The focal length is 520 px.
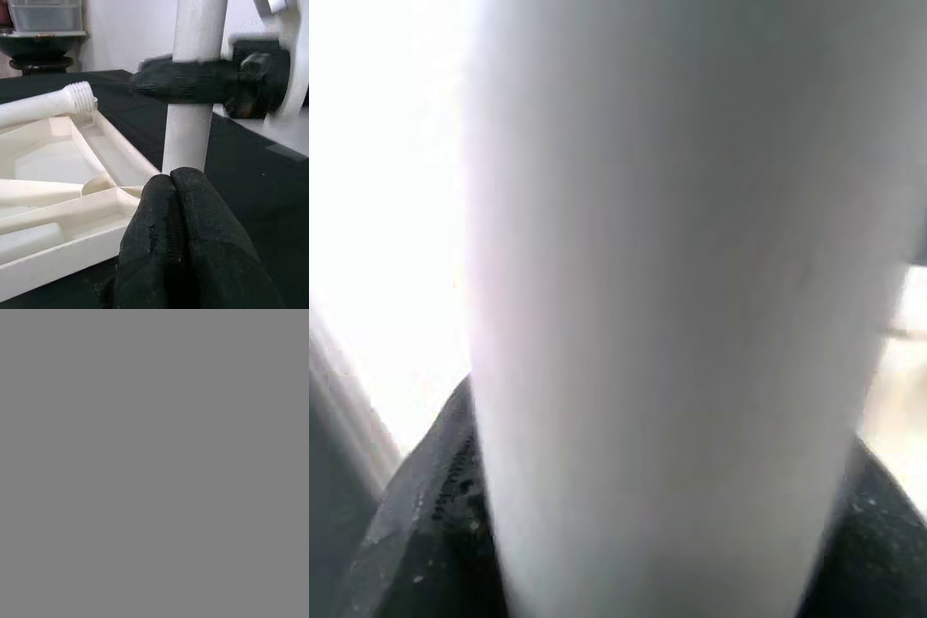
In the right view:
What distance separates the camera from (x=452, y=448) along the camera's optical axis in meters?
0.066

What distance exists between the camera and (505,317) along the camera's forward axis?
60 millimetres

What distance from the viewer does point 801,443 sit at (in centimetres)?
6.2

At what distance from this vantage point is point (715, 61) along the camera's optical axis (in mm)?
50

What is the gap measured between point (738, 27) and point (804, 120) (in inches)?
0.43

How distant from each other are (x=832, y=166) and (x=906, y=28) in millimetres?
14

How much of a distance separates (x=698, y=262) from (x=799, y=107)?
17 millimetres

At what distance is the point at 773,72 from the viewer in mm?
50

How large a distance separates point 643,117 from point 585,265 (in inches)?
0.63

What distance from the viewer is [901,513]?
6.7 centimetres

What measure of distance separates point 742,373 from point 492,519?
34 millimetres

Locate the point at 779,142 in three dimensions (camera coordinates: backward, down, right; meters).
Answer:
(-0.052, -0.016, 0.016)

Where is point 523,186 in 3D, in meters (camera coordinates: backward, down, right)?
(-0.055, -0.013, -0.010)

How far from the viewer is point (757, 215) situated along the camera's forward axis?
0.053 m

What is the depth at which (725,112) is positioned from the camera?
51mm

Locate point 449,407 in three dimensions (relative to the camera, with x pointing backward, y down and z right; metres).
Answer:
(-0.075, 0.015, -0.024)

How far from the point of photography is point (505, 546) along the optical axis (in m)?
0.061

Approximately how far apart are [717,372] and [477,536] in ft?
0.110
